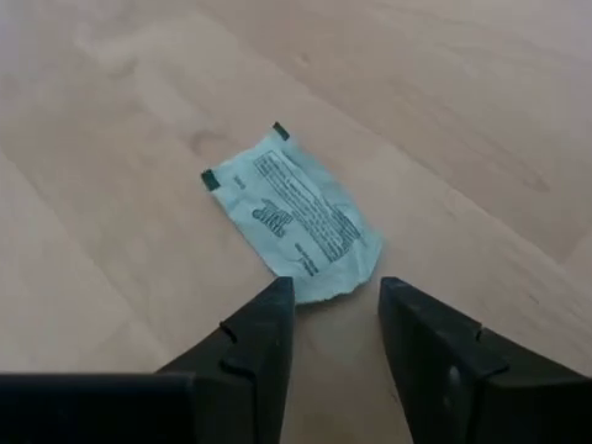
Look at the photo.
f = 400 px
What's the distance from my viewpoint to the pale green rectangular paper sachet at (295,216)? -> 4.8 in
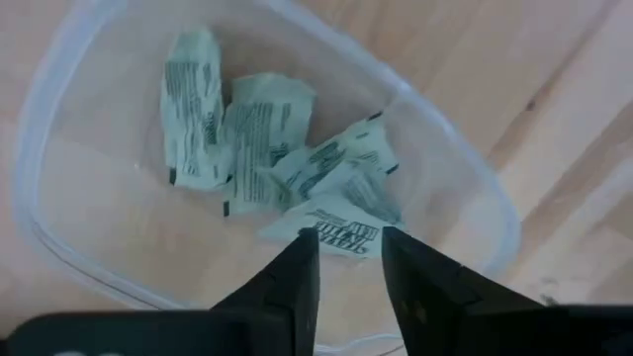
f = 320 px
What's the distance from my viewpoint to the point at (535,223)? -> 6.6 in
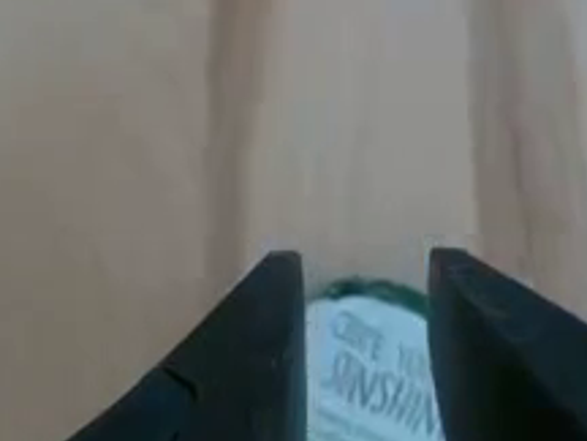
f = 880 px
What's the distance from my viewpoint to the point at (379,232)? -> 5.6 in
